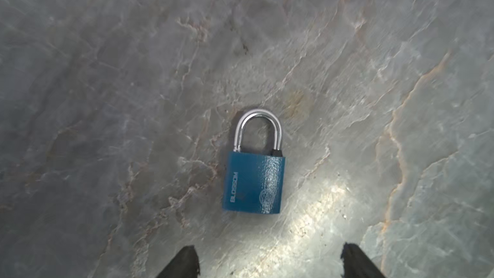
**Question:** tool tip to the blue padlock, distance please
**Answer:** roughly 52 mm

